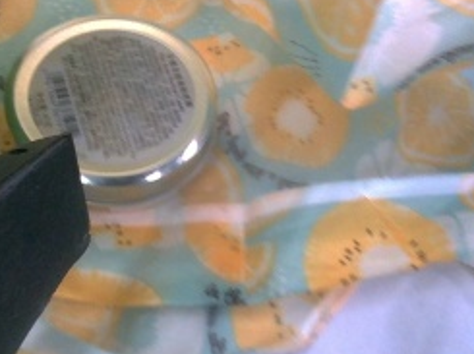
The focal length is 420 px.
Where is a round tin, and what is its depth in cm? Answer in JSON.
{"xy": [113, 86], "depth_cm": 14.5}
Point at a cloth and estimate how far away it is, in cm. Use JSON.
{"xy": [391, 53], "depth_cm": 19.3}
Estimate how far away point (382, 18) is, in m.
0.20
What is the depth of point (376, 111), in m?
0.18
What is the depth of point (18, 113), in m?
0.14
